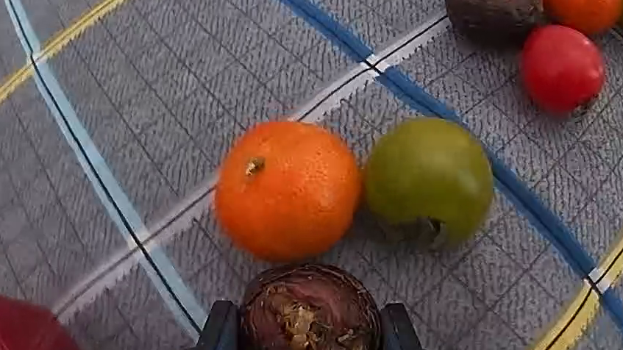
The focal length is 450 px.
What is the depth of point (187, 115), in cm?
15.8
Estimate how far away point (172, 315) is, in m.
0.133
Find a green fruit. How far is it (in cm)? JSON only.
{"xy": [427, 181], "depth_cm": 11.0}
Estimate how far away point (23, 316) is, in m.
0.116
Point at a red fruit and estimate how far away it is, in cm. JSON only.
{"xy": [560, 68], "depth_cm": 12.5}
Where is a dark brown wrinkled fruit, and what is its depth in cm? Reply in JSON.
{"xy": [309, 343], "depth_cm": 10.3}
